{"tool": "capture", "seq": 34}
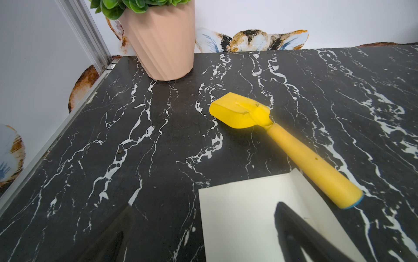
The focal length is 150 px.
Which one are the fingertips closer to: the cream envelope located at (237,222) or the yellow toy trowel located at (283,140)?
The cream envelope
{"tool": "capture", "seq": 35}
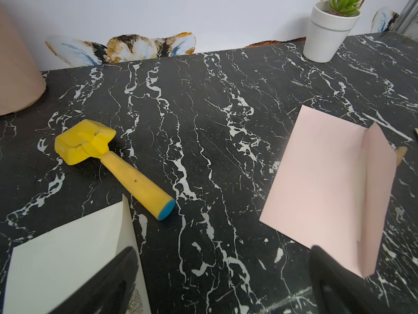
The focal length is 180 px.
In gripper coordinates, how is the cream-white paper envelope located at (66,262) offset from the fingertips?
15.3cm left, 7.6cm down, 4.8cm forward
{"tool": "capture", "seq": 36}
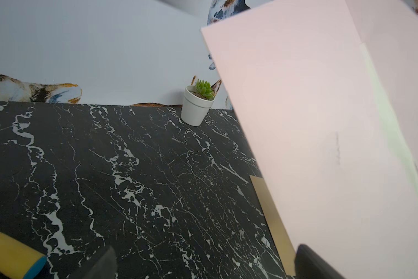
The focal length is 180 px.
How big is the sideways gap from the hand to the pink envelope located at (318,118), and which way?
7.4cm right
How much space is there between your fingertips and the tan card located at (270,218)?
32.3cm
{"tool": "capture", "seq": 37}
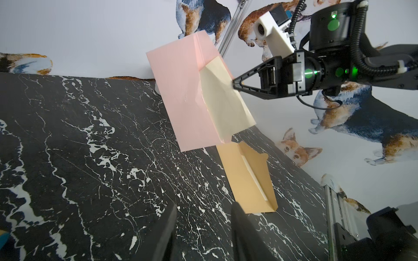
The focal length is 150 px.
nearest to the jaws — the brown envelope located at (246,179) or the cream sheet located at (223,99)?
The cream sheet
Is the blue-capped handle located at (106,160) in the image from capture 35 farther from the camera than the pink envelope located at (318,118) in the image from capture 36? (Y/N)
Y
